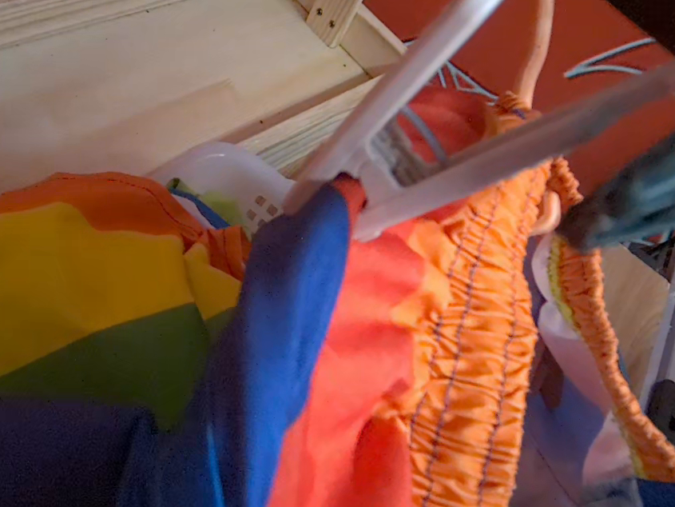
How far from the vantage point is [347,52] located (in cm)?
63.5

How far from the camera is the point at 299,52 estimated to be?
23.60 inches

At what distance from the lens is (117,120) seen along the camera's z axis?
0.442 meters

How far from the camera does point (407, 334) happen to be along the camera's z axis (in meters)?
0.155

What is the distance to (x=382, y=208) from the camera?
0.415 ft

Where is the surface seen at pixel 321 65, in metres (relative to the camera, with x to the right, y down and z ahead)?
(-0.021, -0.197, 0.606)

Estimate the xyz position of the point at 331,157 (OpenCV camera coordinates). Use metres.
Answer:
(-0.002, -0.021, 0.128)

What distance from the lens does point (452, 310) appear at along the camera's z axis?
17.1 centimetres

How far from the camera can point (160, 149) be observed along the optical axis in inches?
17.76

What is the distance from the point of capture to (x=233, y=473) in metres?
0.078

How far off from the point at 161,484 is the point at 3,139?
40.6cm

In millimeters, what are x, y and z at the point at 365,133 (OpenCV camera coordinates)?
(5, -25, 124)

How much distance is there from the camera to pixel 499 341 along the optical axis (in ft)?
0.570
